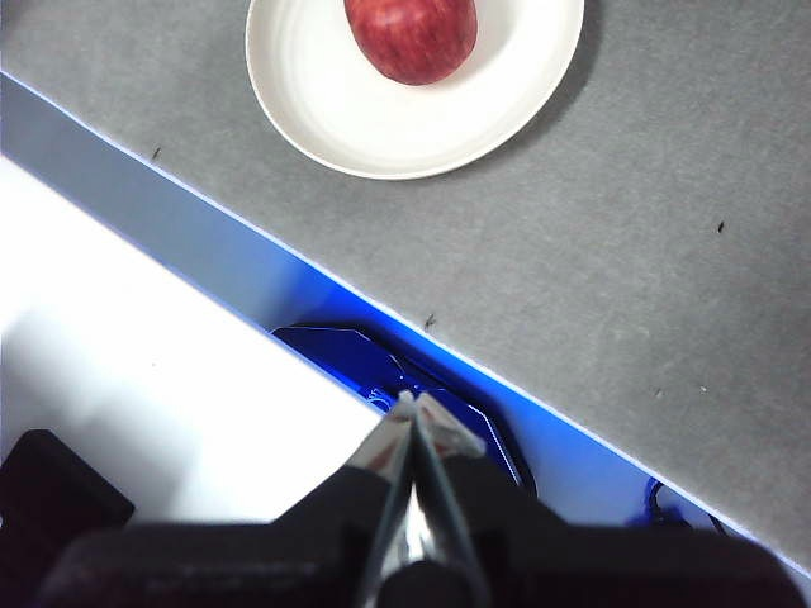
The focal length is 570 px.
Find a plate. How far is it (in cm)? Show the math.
Location: (368, 126)
Edges: (254, 89), (554, 89)
Apparent span = 554 - 254 = 300 px
Physical span ≈ 18.5 cm
Depth = focal length * physical span / apparent span = 570 * 18.5 / 300 = 35.1 cm
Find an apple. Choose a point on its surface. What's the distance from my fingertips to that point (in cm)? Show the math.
Where the fingertips would meet: pixel (415, 412), depth ≈ 13.4 cm
Apple: pixel (415, 41), depth ≈ 30.0 cm
Forward = object depth - fingertip depth = 30.0 - 13.4 = 16.6 cm
Right of the fingertips ≈ 0.0 cm
Down from the fingertips ≈ -16.3 cm
Total distance = sqrt(forward^2 + right^2 + down^2) = sqrt(16.6^2 + 0.0^2 + (-16.3)^2) = 23.3 cm
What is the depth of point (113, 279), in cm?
38.2
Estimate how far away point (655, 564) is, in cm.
5.4
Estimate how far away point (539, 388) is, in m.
0.315
